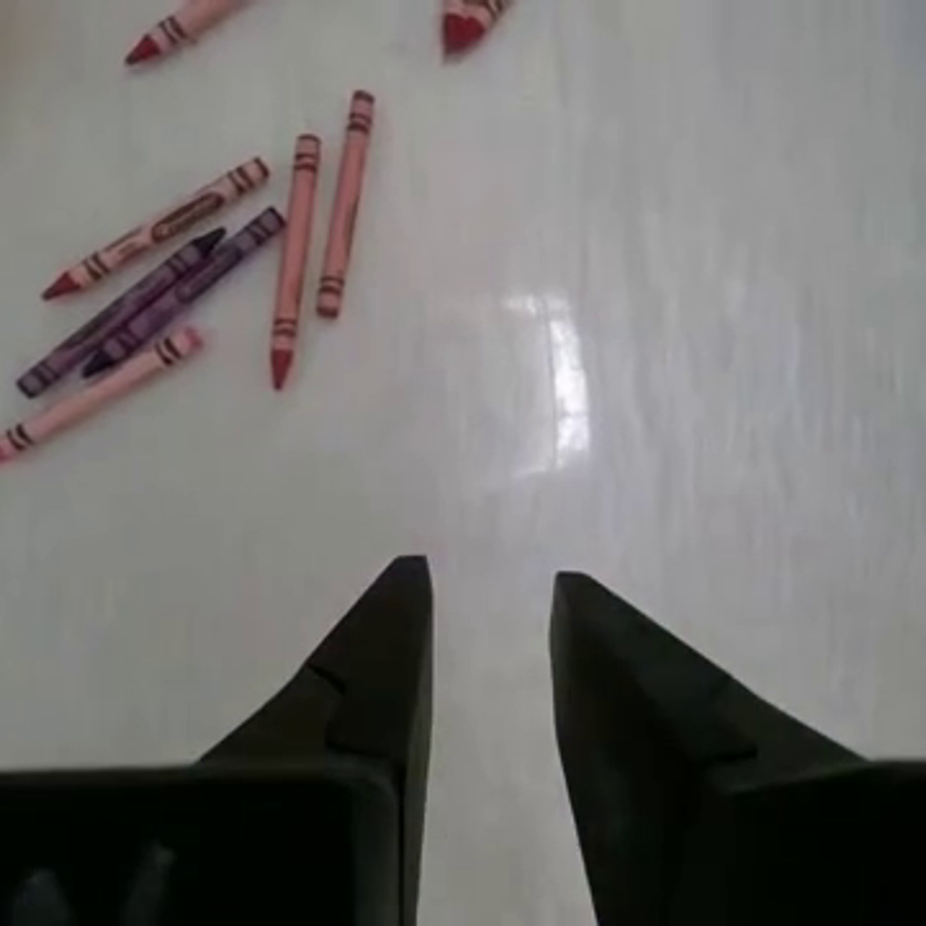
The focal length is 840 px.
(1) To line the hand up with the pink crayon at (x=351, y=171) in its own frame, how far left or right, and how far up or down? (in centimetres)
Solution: left: 3.5 centimetres / up: 4.9 centimetres
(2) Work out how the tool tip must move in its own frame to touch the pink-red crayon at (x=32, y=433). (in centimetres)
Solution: left: 15.4 centimetres / down: 4.3 centimetres / forward: 19.9 centimetres
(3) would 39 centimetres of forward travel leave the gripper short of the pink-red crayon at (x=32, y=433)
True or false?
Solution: false
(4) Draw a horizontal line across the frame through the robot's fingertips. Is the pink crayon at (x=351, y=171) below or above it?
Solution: above
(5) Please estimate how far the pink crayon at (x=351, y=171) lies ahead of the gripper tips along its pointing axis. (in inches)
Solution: 9.1 inches
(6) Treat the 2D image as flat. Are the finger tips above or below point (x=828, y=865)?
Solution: above
